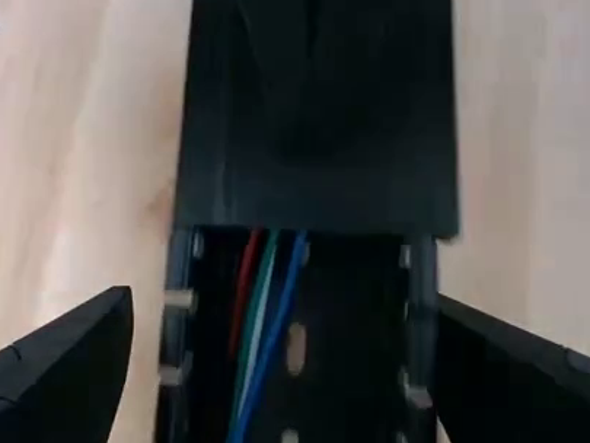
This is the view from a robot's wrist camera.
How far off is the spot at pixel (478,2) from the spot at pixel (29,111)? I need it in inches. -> About 5.5 in, straight-line.
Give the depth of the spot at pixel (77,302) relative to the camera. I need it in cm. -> The spot at pixel (77,302) sits about 12.5 cm away.
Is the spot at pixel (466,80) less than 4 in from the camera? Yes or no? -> No.
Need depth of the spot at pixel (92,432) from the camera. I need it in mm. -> About 78 mm.
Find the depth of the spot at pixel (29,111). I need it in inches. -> It's about 5.5 in away.
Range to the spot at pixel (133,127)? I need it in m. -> The depth is 0.137 m.
